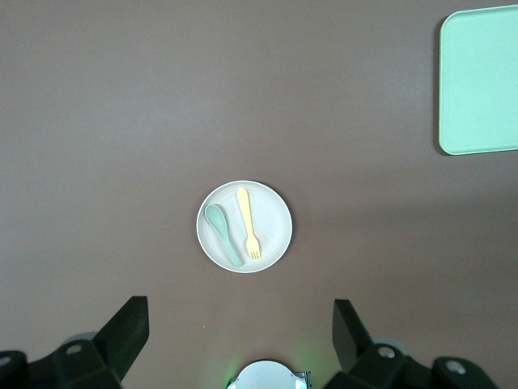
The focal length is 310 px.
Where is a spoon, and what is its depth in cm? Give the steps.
Pixel: (213, 212)
Edge pixels: (208, 205), (243, 264)
Apparent span = sqrt((243 - 208)^2 + (264 - 205)^2) = 69 px
Physical span ≈ 14.9 cm
Depth = focal length * physical span / apparent span = 310 * 14.9 / 69 = 66.9 cm
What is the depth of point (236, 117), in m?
0.63
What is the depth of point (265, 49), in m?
0.61
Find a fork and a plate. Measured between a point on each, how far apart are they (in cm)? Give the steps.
Fork: at (252, 245), depth ≈ 67.2 cm
Plate: at (270, 212), depth ≈ 66.4 cm
Difference in the image plane ≈ 7.9 cm
Depth difference = 67.2 - 66.4 = 0.8 cm
Straight-line distance = sqrt(difference in the image plane^2 + depth difference^2) = sqrt(7.9^2 + 0.8^2) = 7.9 cm
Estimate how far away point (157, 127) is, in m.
0.64
